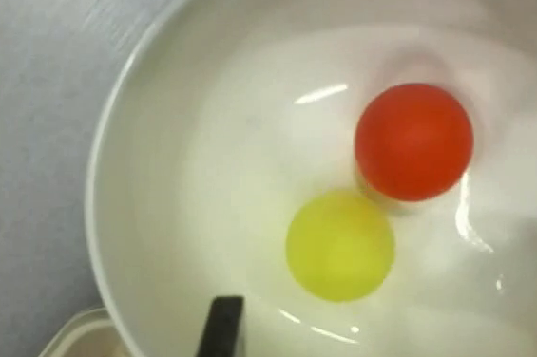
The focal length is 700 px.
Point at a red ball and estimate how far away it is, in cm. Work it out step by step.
Location: (416, 130)
Endpoints: (354, 142), (472, 142)
Size in the image = 472 − 354 = 118 px
Real size ≈ 3.9 cm
Distance = focal length × real size / size in the image = 700 × 3.9 / 118 = 23.1 cm
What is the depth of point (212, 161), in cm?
25.0
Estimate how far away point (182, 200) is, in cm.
24.7
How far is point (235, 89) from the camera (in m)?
0.239
